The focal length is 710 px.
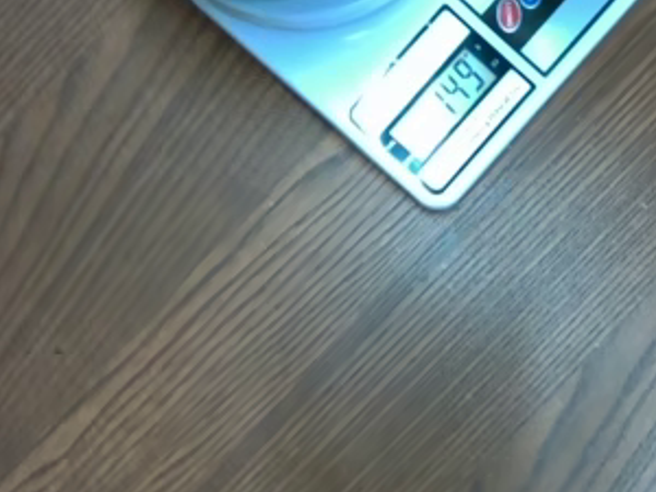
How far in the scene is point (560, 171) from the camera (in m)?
0.326

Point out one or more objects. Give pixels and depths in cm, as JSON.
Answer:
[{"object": "white scale", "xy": [497, 75], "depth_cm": 32.0}]

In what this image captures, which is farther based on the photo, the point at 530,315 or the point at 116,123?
the point at 116,123

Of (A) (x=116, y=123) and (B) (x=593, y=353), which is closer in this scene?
(B) (x=593, y=353)

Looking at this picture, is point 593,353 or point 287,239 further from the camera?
point 287,239

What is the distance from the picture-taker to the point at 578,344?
0.315m

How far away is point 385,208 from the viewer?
34.1 centimetres

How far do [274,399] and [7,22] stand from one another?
23.2cm

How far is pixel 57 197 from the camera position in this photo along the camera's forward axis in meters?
0.375

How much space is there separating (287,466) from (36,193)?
18.3cm

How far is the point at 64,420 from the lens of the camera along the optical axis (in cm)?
36.2

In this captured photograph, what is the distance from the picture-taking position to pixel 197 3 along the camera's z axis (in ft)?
1.134

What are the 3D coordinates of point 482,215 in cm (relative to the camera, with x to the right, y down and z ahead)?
(7.3, -1.4, 33.1)

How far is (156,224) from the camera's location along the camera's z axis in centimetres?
36.4

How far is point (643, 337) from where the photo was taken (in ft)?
1.015

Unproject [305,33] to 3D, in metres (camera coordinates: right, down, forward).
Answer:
(-0.009, -0.095, 0.334)

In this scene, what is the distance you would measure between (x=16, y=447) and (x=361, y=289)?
18.5 cm

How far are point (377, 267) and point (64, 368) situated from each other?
160 millimetres
